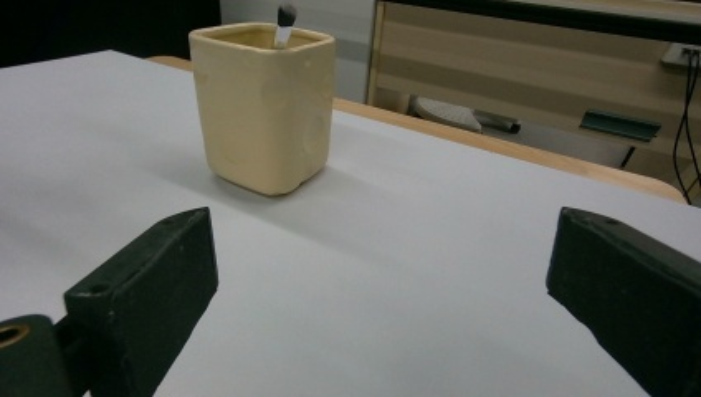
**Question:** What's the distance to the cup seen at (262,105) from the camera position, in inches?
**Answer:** 9.0

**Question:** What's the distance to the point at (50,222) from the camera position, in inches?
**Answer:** 9.3

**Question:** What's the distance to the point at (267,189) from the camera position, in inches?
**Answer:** 10.6

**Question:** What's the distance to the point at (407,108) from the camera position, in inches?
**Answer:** 81.9

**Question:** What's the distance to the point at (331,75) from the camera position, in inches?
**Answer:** 10.5

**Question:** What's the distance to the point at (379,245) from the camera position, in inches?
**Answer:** 9.6

